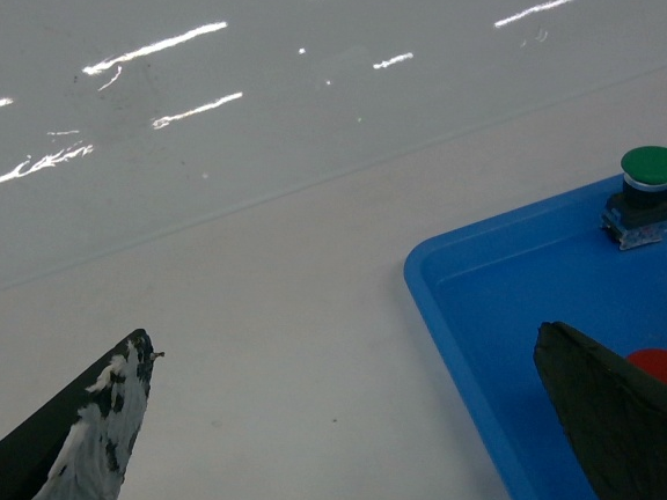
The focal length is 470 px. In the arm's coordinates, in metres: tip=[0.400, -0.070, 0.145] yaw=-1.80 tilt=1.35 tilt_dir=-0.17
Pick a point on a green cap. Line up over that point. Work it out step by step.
Green cap: pixel (644, 162)
Where the gripper would land: below the picture
Gap right in the picture ~ 0.193 m
Gap up in the picture ~ 0.211 m
Picture right, in the arm's axes = (cos(yaw), sin(yaw)) = (cos(-1.80), sin(-1.80)) = (-0.227, -0.974)
Picture up, in the arm's axes = (-sin(yaw), cos(yaw)) = (0.974, -0.227)
Move = gap right * picture right + gap up * picture up = 0.193 * (-0.227, -0.974) + 0.211 * (0.974, -0.227) = (0.162, -0.236) m
Target = tip + move = (0.400, -0.070) + (0.162, -0.236) = (0.562, -0.306) m
Length of the move = sqrt(0.162**2 + (-0.236)**2) = 0.286 m
Lined up before the move (within 0.02 m)? 0.286 >= 0.02, so no
